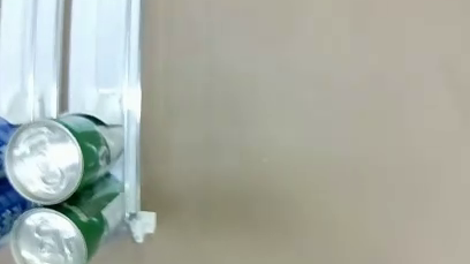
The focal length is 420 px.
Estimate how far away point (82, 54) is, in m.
0.364
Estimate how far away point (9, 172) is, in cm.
24.0
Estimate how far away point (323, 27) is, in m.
0.352
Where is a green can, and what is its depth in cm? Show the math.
Location: (54, 157)
Edges: (57, 118), (73, 194)
Apparent size = √((73 − 57)² + (194 − 118)²) = 78 px
Real size ≈ 4.6 cm
Distance = focal length × real size ÷ apparent size = 420 × 4.6 ÷ 78 = 24.8 cm
